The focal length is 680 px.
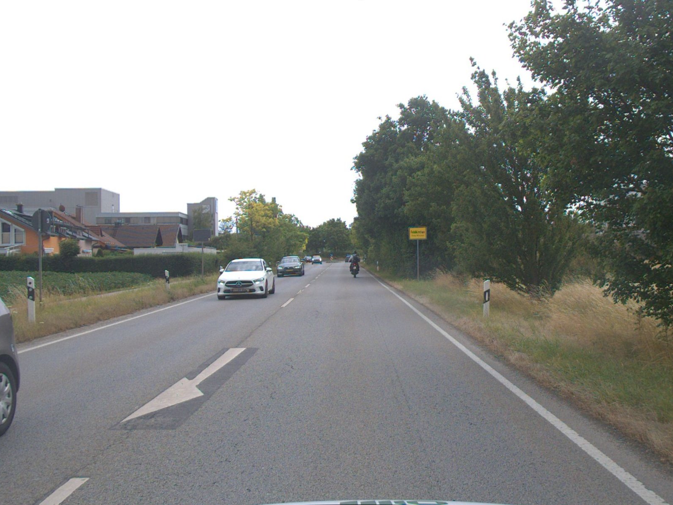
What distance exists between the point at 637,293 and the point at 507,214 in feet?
30.5

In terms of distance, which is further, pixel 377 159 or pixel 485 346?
pixel 377 159

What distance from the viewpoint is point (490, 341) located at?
11.7m

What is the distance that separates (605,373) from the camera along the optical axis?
7.54 meters

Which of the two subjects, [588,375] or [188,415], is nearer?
[188,415]

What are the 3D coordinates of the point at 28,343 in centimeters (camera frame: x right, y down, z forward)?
(-285, 80, 639)

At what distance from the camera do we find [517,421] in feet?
20.0

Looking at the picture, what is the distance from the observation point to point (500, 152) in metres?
17.7

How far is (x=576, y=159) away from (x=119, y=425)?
6.70m

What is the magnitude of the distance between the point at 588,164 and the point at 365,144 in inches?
1413

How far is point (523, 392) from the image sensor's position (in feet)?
24.6

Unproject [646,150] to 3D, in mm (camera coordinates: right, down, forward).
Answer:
(4248, -1336, 9176)

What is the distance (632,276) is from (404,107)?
3684cm

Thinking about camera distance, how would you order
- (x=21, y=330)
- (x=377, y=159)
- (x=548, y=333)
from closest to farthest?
1. (x=21, y=330)
2. (x=548, y=333)
3. (x=377, y=159)

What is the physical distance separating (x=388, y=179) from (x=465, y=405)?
34.7 m

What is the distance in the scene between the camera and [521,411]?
21.6 ft

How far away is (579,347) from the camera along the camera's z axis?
31.3 feet

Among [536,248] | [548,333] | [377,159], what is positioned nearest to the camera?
[548,333]

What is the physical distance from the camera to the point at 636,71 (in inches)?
318

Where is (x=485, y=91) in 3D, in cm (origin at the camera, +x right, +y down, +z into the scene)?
(423, -437, 1917)

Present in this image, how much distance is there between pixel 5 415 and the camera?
6377 mm

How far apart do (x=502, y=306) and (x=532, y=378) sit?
31.9 ft

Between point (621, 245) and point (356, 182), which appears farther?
point (356, 182)
